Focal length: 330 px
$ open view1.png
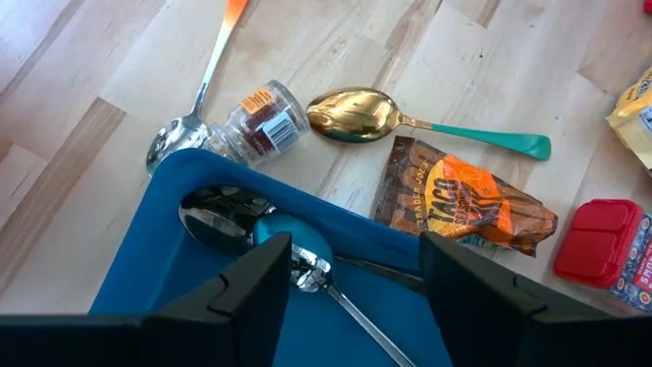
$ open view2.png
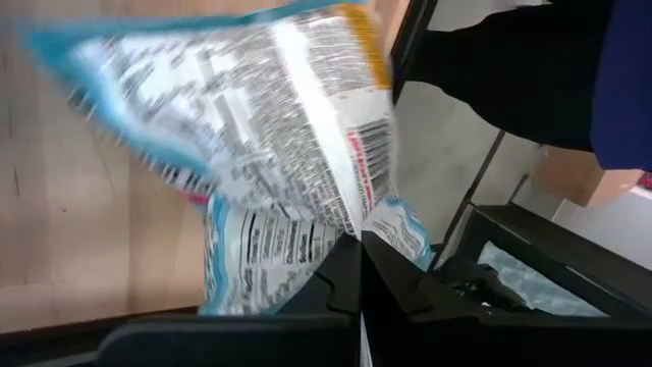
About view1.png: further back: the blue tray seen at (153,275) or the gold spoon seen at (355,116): The gold spoon
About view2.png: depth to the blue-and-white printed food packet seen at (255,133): 101 mm
